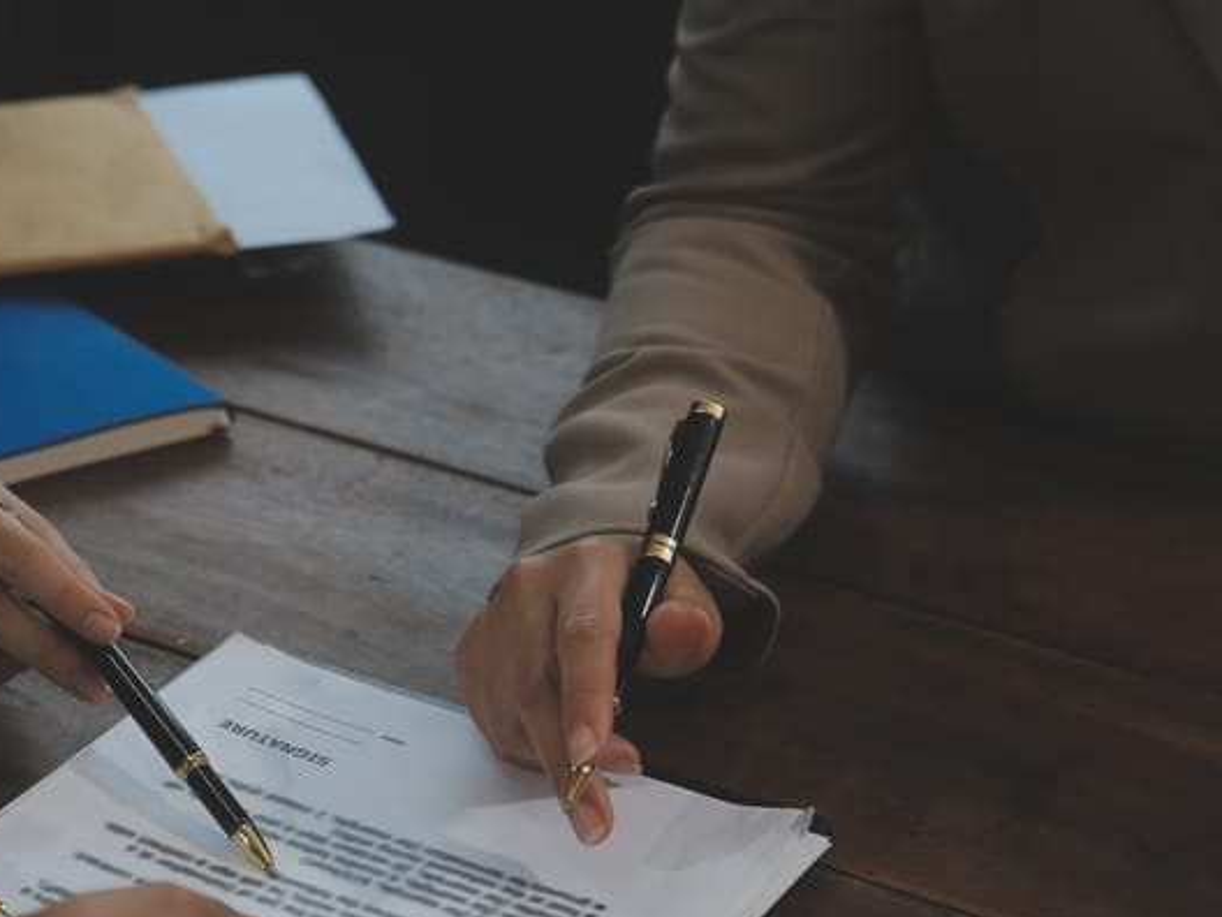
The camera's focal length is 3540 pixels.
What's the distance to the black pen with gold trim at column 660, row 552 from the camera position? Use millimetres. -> 1067
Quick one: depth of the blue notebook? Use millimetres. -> 1271
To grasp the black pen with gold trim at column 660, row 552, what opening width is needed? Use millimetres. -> 10
